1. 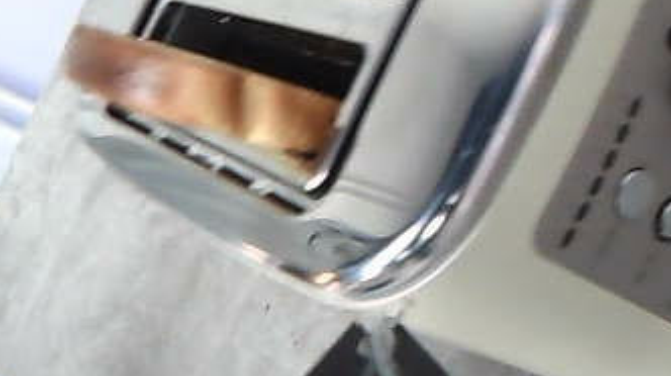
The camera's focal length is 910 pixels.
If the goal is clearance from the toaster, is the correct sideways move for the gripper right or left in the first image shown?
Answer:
left
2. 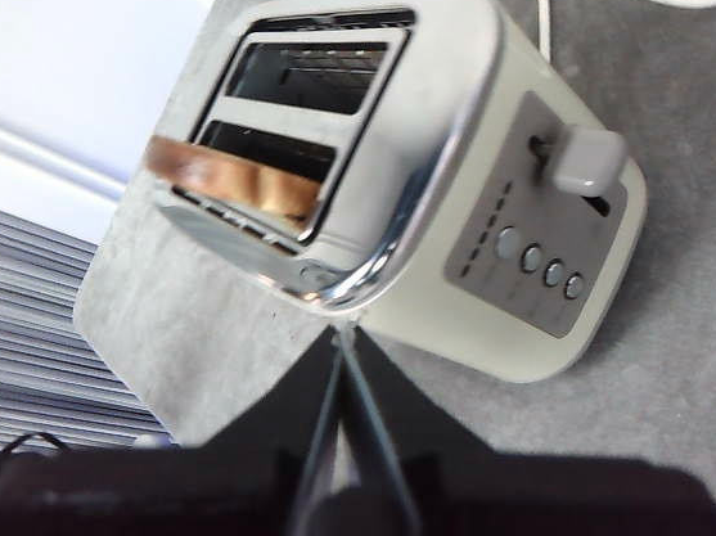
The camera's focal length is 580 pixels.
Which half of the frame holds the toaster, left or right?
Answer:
right
